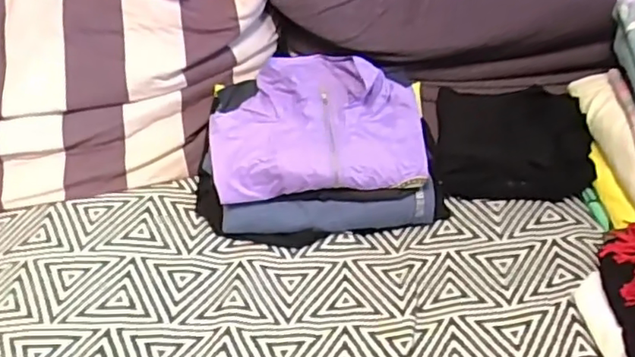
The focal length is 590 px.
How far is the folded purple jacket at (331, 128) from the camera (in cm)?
84.0
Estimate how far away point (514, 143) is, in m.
0.865
